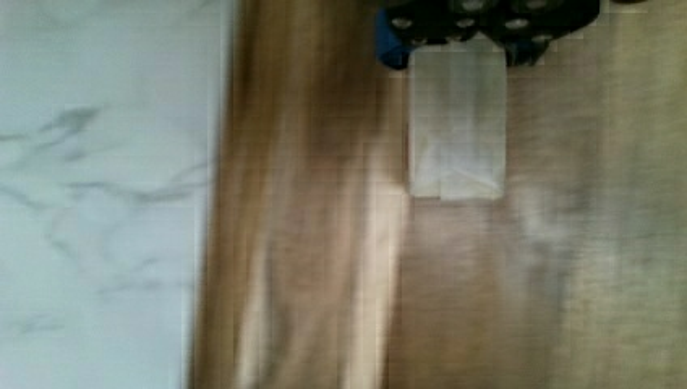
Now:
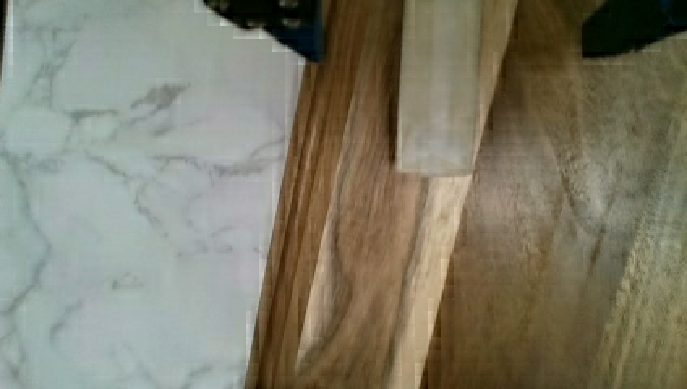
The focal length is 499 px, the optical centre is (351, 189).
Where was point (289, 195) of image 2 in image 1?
[216, 222]
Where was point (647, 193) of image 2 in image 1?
[586, 209]
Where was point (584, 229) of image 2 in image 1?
[526, 247]
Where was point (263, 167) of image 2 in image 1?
[186, 193]
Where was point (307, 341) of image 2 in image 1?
[242, 380]
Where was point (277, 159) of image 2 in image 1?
[201, 184]
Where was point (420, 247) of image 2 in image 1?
[360, 273]
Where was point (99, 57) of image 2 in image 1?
[4, 77]
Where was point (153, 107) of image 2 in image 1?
[63, 133]
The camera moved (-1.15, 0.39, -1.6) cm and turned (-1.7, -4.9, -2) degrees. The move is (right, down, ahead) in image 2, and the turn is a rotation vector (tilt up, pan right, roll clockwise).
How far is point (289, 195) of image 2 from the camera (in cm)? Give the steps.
Match in image 1: (216, 222)
Lens distortion: small
With the camera's turn undone = (216, 222) rotated by (1.7, 4.9, 2) degrees = (260, 203)
Shift in x = 260 − 289 = -29 px
Pixels from centre = 260 − 351 = -91 px
Depth = (focal length × move right − pixels from centre × move ahead) / shift = (499 × (-1.15) − (-91) × (-1.6)) / (-29) = (-573.85 − 145.6) / (-29) = -719.45 / (-29) = 24.8 cm
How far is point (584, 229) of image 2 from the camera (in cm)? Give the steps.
Match in image 1: (526, 247)
Lens distortion: small
With the camera's turn undone = (526, 247) rotated by (1.7, 4.9, 2) degrees = (573, 241)
Shift in y = 241 − 229 = 12 px
Pixels from centre = 241 − 189 = 52 px
Depth = (focal length × move down − pixels from centre × move ahead) / shift = (499 × 0.39 − 52 × (-1.6)) / 12 = (194.61 − (-83.2)) / 12 = 277.81 / 12 = 23.2 cm
